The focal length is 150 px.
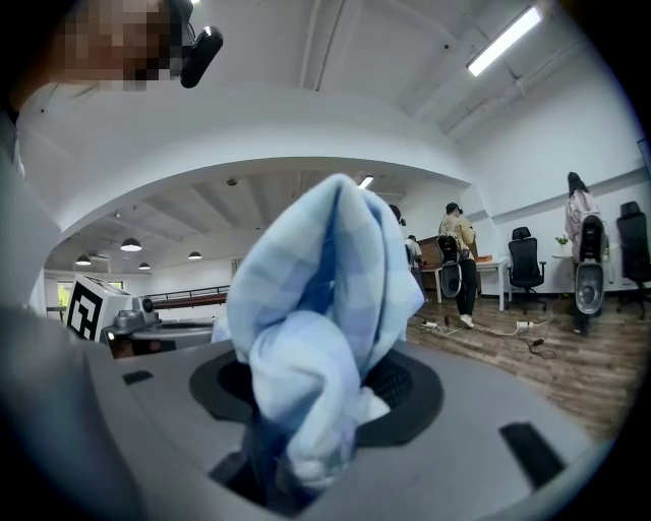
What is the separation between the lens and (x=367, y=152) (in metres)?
1.37

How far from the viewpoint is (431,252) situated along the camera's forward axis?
3.04 meters

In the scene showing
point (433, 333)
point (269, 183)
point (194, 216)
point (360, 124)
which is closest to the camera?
point (360, 124)

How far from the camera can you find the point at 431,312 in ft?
7.05

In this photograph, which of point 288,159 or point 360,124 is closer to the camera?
point 288,159

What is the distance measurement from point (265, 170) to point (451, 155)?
2818 mm

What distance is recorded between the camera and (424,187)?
9.600 feet

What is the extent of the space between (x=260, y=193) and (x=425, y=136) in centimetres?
372.8

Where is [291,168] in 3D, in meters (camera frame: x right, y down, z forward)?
(-0.290, -0.881, 1.343)

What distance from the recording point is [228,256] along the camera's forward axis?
4930 mm

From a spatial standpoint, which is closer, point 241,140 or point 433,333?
point 241,140

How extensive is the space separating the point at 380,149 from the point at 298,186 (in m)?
2.44

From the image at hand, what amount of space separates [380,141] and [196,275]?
634.4 cm

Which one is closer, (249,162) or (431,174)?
(249,162)

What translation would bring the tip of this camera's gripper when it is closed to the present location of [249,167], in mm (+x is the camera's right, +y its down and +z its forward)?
(-642, -889, 1090)

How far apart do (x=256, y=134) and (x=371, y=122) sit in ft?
4.40

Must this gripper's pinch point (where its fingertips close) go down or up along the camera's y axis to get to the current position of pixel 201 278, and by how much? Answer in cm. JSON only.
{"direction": "down", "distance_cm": 60.3}

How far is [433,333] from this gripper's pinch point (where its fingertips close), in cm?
226.2

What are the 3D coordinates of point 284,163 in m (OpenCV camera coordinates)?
(-0.340, -0.882, 1.253)

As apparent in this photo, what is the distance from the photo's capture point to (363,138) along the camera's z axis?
54.39 inches

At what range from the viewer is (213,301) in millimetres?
1026

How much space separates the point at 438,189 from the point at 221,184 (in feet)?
15.57

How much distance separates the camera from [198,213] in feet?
12.22

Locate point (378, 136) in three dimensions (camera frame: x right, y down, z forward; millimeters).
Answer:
(659, -1416, 1435)

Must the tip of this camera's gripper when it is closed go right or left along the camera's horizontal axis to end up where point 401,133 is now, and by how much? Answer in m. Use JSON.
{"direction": "right", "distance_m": 1.043}

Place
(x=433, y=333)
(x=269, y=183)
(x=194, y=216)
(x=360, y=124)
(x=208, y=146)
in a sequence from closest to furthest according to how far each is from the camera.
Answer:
1. (x=208, y=146)
2. (x=360, y=124)
3. (x=433, y=333)
4. (x=269, y=183)
5. (x=194, y=216)

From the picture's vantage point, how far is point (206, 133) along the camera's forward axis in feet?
3.37
